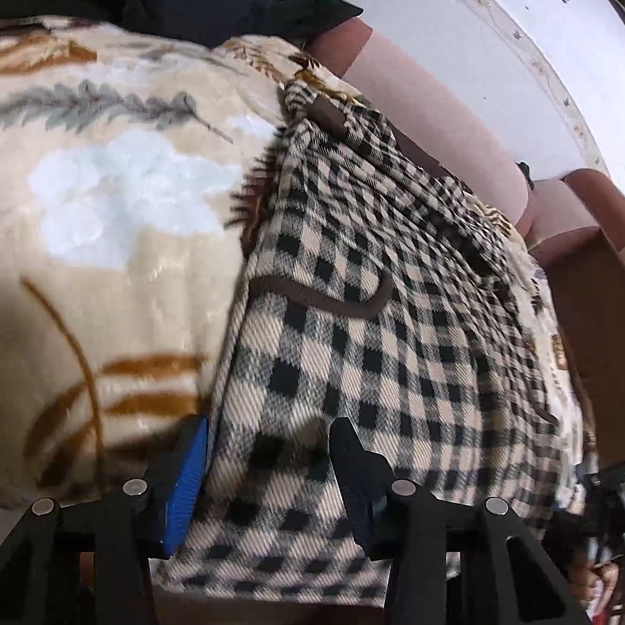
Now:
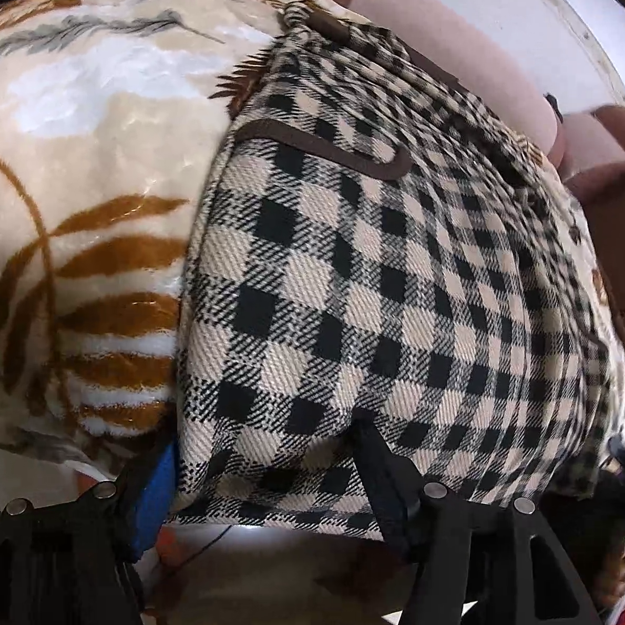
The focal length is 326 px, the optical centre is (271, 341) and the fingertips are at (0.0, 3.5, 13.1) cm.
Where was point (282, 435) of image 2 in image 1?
[276, 532]
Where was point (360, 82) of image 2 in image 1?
[350, 185]
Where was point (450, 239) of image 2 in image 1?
[417, 361]
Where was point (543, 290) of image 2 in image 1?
[495, 393]
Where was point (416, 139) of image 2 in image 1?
[397, 254]
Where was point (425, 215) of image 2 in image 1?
[398, 345]
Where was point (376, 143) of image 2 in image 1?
[364, 273]
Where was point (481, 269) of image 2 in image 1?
[441, 385]
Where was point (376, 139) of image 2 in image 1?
[364, 268]
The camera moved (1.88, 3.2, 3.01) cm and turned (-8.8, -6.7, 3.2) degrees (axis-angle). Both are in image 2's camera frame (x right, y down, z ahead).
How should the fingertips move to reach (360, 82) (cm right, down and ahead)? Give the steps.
Same point in image 1: (350, 185)
Lens distortion: too large to triangulate
Estimated depth ≈ 19.7 cm
Right of the camera ≈ 7.3 cm
Down from the camera ≈ -21.4 cm
From the fingertips = (right, down, depth) - fingertips = (7.3, -21.4, 19.7) - (0.0, 3.5, 13.1) = (7.3, -24.9, 6.6) cm
Between the fingers? no
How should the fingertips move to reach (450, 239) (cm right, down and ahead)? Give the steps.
Same point in image 1: (417, 361)
Lens distortion: too large to triangulate
Estimated depth ≈ 14.7 cm
Right of the camera ≈ 9.4 cm
Down from the camera ≈ -5.4 cm
From the fingertips = (right, down, depth) - fingertips = (9.4, -5.4, 14.7) - (0.0, 3.5, 13.1) = (9.4, -8.9, 1.6) cm
Between the fingers? no
